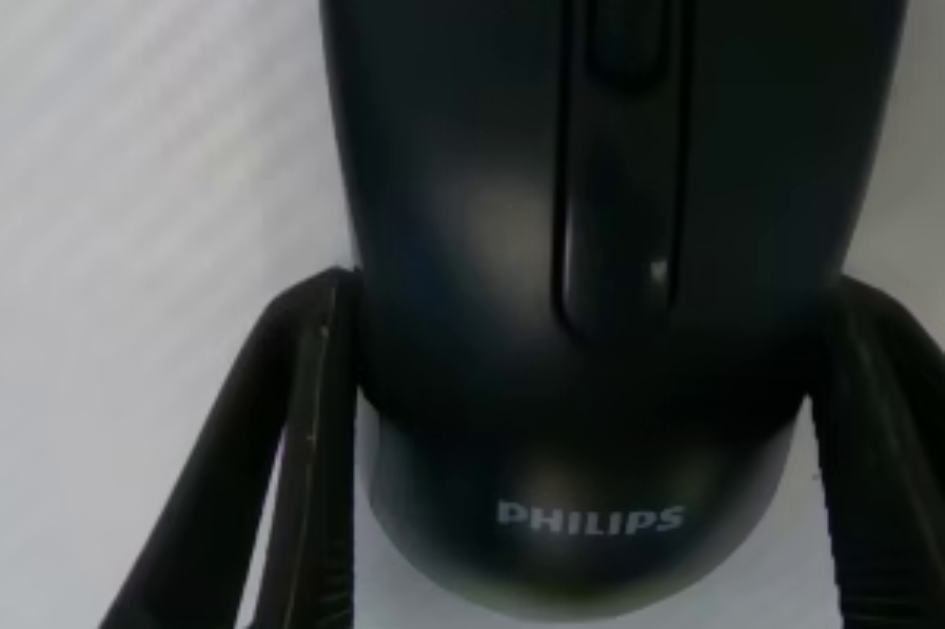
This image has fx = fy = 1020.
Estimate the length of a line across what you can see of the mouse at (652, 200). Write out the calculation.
Real size: about 5.1 cm
Opposite edges: (349, 200), (861, 200)
Size in pixels = 861 - 349 = 512 px
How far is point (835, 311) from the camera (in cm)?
10.7
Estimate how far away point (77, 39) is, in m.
0.121
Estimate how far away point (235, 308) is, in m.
0.137
